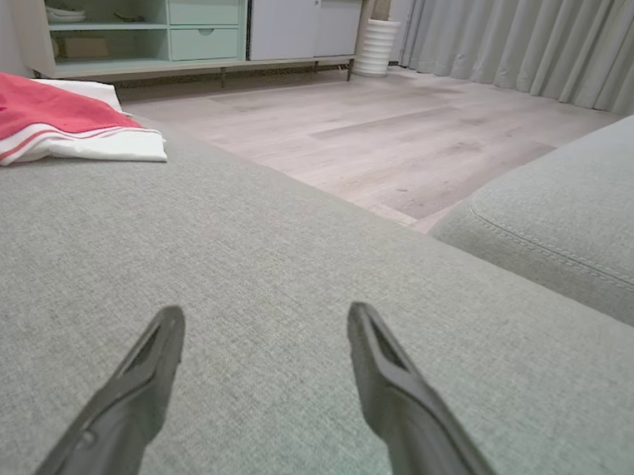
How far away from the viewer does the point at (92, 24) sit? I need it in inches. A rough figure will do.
70 in from the camera.

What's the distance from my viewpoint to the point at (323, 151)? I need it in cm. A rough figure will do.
The camera is 164 cm from the point at (323, 151).

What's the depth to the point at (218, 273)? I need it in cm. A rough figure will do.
Roughly 19 cm from the viewpoint.

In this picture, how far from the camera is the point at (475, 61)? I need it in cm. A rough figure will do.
356 cm or so.

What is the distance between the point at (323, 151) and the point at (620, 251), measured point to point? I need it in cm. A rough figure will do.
134 cm or so.

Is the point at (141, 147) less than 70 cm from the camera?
Yes

